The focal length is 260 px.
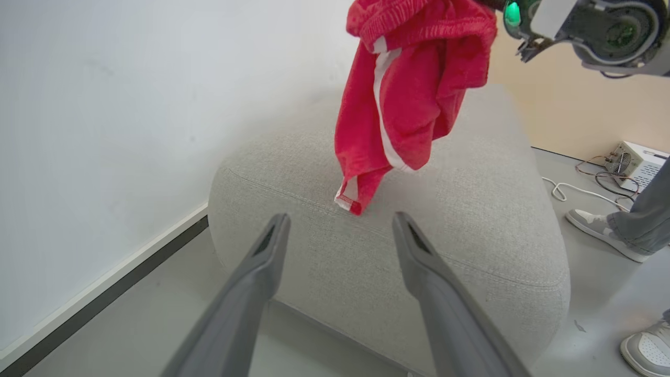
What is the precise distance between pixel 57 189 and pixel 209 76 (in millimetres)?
367

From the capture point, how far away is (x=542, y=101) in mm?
1284

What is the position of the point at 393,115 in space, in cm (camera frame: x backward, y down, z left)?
(-22.2, -7.2, -5.0)

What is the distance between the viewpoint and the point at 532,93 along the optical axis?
1276mm

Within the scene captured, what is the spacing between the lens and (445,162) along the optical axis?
410 mm

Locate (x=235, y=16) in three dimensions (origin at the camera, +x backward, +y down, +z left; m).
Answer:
(-0.589, -0.431, 0.236)

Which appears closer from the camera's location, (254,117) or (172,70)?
(172,70)

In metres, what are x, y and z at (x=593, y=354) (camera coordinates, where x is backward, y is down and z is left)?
(-0.543, 0.355, -0.587)

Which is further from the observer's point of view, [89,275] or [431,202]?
[89,275]

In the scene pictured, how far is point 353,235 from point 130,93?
47.7 centimetres

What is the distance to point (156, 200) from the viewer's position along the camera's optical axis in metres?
0.568

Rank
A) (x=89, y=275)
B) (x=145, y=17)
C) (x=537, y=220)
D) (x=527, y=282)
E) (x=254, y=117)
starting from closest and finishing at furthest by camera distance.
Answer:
(x=527, y=282), (x=537, y=220), (x=145, y=17), (x=89, y=275), (x=254, y=117)

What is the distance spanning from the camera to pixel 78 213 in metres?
0.435

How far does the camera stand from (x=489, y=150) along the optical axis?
455mm

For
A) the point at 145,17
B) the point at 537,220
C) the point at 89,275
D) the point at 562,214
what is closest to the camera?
the point at 537,220

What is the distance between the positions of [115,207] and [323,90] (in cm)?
86.8

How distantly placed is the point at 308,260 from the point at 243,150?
0.222 m

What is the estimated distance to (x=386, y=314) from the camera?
0.353 m

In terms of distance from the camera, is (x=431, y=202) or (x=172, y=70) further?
(x=172, y=70)

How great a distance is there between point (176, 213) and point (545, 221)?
2.457 feet

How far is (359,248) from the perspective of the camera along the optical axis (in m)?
0.336

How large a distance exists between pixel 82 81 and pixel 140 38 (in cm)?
12.5

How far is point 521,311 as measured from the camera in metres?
0.293
